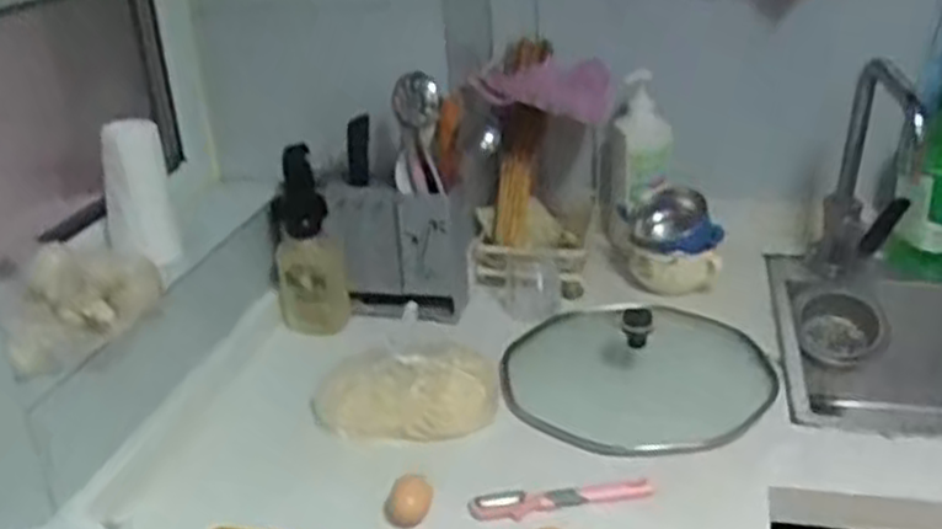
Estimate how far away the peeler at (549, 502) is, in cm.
91.7
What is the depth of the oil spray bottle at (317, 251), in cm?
116.0
